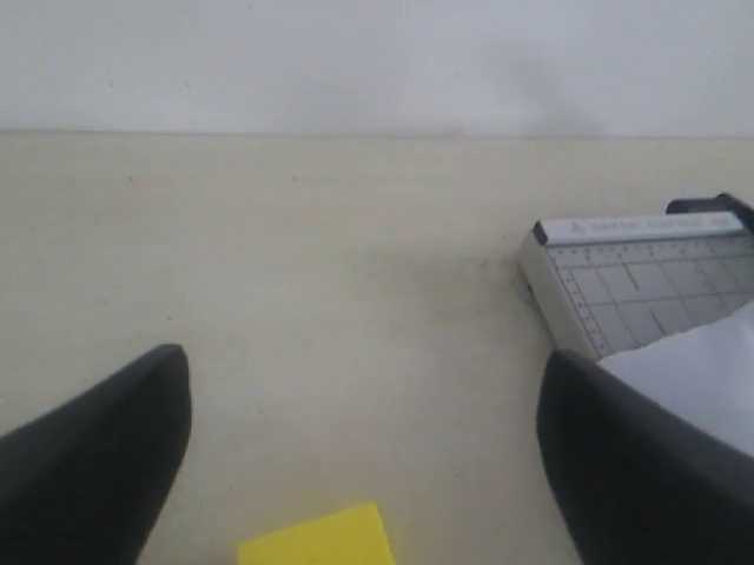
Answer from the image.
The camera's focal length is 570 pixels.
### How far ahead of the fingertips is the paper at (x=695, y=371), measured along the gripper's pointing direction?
About 19.3 centimeters.

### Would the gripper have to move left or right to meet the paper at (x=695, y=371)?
Right.

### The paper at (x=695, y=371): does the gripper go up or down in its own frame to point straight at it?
Down.

